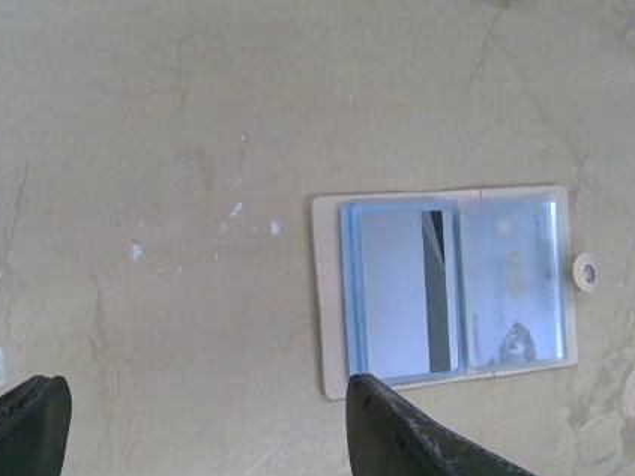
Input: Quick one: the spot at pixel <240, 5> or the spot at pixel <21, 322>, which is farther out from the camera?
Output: spot at pixel <240, 5>
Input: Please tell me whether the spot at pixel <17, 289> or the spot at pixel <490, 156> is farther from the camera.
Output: spot at pixel <490, 156>
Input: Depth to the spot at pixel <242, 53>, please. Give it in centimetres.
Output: 33.0
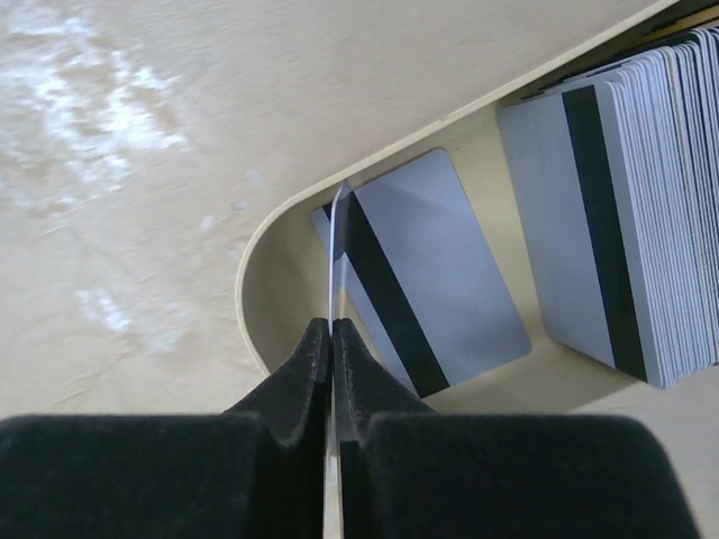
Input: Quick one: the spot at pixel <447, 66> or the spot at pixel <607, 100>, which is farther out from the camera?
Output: spot at pixel <447, 66>
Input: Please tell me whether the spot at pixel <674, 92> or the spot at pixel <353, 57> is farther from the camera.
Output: spot at pixel <353, 57>
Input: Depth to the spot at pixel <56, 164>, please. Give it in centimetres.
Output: 18.1
